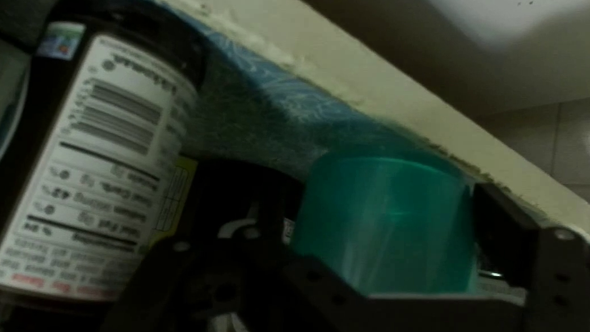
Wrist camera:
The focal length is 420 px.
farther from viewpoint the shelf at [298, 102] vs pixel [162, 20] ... the shelf at [298, 102]
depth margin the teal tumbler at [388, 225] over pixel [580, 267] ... 4.5 cm
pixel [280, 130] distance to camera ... 19.7 cm
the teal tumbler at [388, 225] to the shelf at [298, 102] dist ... 5.5 cm
